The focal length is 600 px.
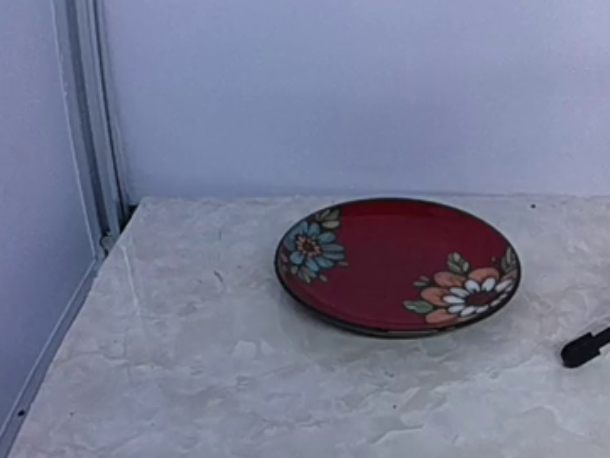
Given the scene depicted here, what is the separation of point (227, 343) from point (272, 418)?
65 millimetres

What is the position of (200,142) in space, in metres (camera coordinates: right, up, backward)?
(-0.088, 0.071, -0.492)

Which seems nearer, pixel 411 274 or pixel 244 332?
pixel 244 332

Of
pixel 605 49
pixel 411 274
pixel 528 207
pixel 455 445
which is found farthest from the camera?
pixel 528 207

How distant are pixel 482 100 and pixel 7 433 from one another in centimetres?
41.7

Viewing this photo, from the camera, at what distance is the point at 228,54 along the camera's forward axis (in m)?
0.453

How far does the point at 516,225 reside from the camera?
0.451 metres

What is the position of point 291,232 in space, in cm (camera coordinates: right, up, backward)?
(-0.9, -0.2, -41.3)

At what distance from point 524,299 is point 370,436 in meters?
0.153

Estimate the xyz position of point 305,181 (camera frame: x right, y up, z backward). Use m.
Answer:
(0.000, 0.040, -0.504)

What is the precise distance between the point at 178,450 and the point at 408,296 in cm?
16.9

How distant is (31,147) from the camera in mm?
393

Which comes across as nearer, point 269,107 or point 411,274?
point 411,274

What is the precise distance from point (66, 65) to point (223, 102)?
0.131 meters

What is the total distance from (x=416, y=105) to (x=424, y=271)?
14.6cm

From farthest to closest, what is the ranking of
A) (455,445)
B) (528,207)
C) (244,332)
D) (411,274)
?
(528,207) → (411,274) → (244,332) → (455,445)

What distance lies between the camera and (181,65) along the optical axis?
46.0 centimetres

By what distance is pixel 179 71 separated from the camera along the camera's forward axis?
46.3 centimetres

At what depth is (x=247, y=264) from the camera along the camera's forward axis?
0.415 m

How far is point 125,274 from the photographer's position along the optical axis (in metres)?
0.412

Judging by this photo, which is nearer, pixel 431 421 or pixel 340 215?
pixel 431 421

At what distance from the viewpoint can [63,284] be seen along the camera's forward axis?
0.437m

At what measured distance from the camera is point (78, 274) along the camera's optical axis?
46.2cm
